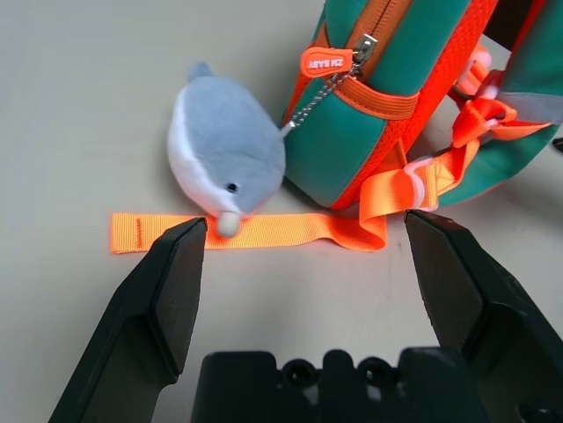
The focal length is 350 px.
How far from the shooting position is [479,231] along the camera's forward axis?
1.070ft

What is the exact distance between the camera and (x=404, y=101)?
0.179 metres

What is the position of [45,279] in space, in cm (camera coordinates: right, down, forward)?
(-12.4, 3.5, 18.0)

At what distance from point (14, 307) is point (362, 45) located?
21.3 centimetres

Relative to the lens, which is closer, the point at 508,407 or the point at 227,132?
the point at 508,407

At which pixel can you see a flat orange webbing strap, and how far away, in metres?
(273, 233), 0.240 metres

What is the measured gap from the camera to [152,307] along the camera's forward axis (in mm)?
77

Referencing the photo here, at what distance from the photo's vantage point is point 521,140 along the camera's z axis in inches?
8.90

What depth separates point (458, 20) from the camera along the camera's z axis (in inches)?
6.22

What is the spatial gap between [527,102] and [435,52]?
0.287 ft

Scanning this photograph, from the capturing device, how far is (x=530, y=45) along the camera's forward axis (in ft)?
0.635

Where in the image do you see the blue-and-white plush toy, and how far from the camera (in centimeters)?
(224, 145), 18.9 centimeters

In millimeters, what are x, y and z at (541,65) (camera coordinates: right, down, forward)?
(147, -84, 196)

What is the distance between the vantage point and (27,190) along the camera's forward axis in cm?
20.3

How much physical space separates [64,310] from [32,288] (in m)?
0.020

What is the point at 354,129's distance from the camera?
19.1 centimetres

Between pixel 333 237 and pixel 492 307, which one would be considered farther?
pixel 333 237

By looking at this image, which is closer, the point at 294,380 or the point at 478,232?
the point at 294,380

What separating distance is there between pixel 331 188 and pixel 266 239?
0.182 ft

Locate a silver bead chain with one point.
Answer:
(318,98)
